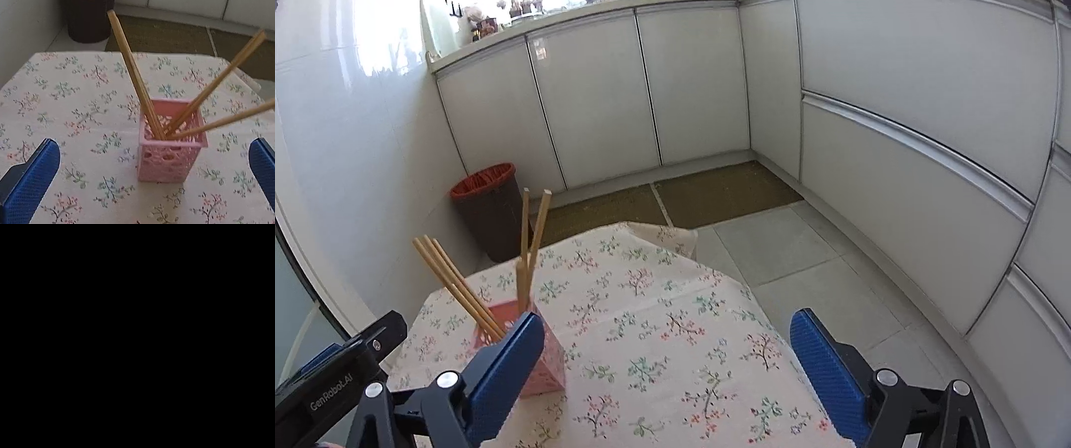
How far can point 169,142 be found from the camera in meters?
0.254

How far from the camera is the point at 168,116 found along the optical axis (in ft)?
1.039

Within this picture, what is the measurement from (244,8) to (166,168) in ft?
3.592

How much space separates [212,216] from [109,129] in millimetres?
209

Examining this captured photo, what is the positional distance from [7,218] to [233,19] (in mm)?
1292

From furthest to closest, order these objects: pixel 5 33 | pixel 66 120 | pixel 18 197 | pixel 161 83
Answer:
1. pixel 5 33
2. pixel 161 83
3. pixel 66 120
4. pixel 18 197

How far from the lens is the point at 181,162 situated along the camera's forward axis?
284mm

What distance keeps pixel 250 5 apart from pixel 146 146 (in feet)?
3.663

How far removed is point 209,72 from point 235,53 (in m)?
0.675

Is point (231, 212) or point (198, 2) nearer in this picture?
point (231, 212)

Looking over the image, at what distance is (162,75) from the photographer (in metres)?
0.469

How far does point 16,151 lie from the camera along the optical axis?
1.097 feet

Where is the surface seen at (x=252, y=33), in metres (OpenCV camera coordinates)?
(0.650, -0.430, 1.156)

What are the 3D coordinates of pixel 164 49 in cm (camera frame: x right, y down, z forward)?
(12.0, -27.7, 101.2)

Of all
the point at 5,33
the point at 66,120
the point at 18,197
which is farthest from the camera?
the point at 5,33

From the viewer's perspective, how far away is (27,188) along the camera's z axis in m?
0.083

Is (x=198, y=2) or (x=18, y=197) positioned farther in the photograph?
(x=198, y=2)

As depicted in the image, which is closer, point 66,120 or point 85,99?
point 66,120

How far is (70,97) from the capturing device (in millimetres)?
420

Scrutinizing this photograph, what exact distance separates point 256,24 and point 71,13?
0.969 metres

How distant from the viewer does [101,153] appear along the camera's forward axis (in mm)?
353

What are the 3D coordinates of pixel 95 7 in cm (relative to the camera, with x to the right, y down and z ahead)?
(-17.4, -41.5, 86.3)

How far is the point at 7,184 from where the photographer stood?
77mm
